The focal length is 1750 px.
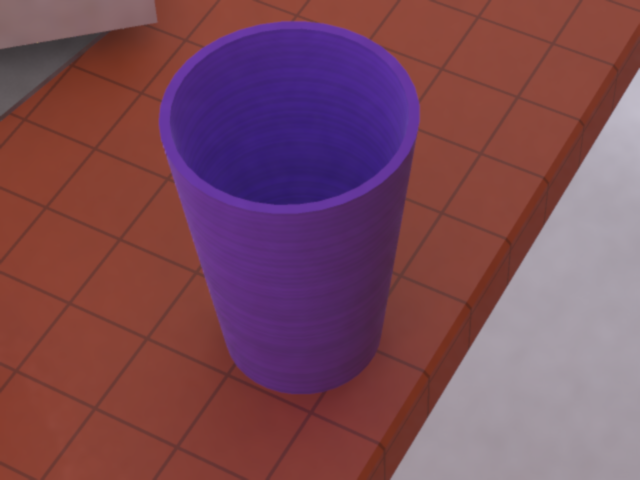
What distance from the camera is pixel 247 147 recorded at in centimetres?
53.1

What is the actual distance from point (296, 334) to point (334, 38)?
0.088m

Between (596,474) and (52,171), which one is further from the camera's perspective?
(596,474)

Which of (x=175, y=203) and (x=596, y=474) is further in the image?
(x=596, y=474)

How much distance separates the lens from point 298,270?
48.5 centimetres

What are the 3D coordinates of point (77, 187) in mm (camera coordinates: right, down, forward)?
(-84, -18, 603)

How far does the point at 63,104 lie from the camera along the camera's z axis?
0.628m

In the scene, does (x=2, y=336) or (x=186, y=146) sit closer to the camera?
(x=186, y=146)

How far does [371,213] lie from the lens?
1.559 feet

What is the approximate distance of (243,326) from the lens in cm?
52.1

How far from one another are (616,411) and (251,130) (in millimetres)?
1077

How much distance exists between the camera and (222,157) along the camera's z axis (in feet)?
1.724

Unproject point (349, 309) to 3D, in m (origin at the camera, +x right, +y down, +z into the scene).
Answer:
(0.009, 0.020, 0.511)

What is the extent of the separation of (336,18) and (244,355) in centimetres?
16.6

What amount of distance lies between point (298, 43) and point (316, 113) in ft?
0.088

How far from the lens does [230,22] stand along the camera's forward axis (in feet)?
2.138

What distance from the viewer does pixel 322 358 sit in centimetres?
52.9
